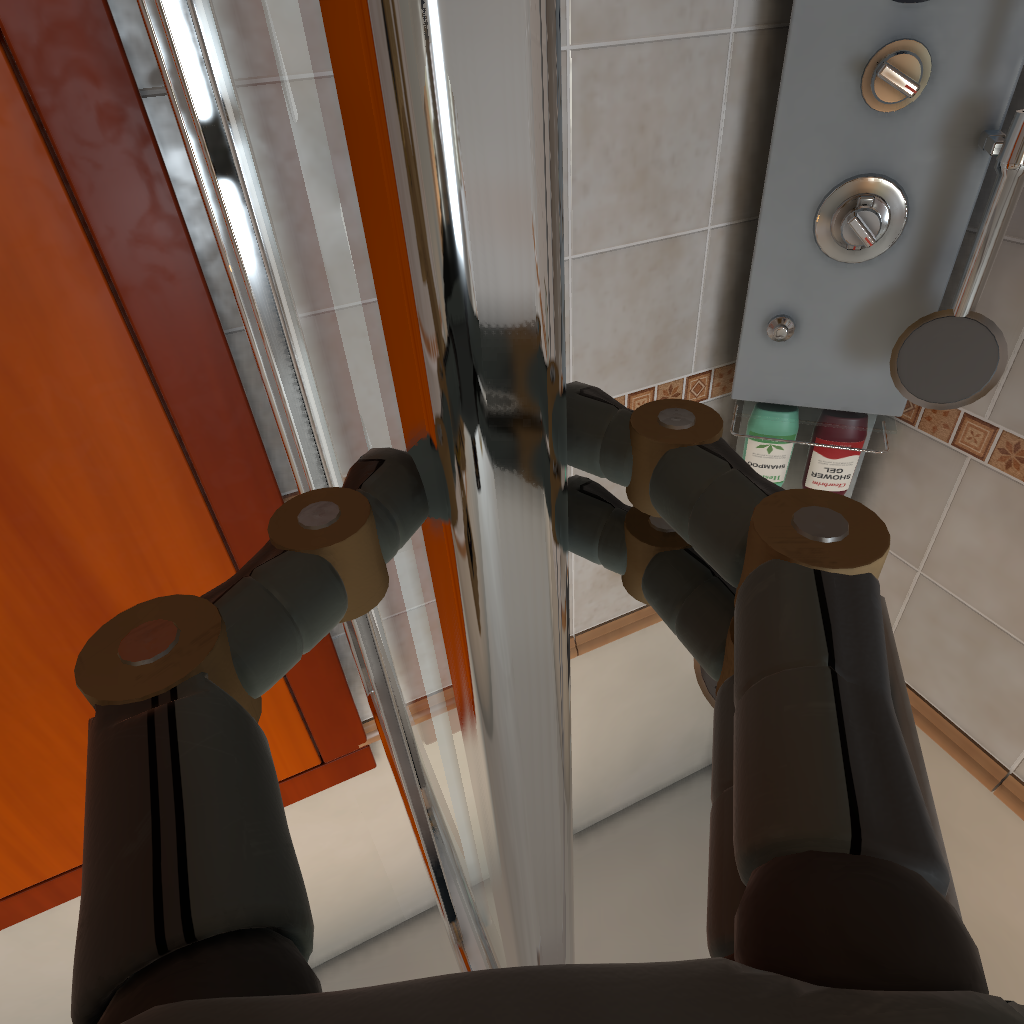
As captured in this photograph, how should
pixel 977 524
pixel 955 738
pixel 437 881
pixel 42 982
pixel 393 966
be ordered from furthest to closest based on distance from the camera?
pixel 393 966
pixel 42 982
pixel 955 738
pixel 977 524
pixel 437 881

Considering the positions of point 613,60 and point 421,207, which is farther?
point 613,60

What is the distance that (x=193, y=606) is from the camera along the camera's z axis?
8.3cm

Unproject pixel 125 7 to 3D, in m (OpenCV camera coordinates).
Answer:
(-0.294, -0.383, 0.493)

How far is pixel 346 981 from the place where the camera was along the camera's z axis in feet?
4.63

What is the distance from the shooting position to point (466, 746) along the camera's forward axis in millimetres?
167

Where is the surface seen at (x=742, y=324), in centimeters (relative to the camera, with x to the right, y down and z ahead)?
(30.0, -24.4, 84.5)

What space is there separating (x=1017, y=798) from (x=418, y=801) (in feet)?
2.95

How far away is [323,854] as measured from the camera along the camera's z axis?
1215 mm

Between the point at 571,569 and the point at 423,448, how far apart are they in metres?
0.98

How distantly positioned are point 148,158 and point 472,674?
1.965ft

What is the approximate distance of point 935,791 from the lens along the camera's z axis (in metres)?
1.06

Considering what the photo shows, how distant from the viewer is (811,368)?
0.85 meters

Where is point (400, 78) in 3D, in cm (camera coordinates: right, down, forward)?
(-1.1, -4.4, 6.5)

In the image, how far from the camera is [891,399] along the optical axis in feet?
2.74

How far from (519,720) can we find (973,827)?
1222 millimetres

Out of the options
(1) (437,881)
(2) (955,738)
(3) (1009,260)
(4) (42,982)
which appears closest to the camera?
(1) (437,881)

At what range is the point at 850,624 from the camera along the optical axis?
0.211 ft

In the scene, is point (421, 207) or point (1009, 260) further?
point (1009, 260)

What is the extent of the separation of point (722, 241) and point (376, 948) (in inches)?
62.02

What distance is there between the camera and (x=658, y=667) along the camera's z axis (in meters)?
1.36

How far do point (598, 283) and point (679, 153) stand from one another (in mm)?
166

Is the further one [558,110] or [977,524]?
[977,524]
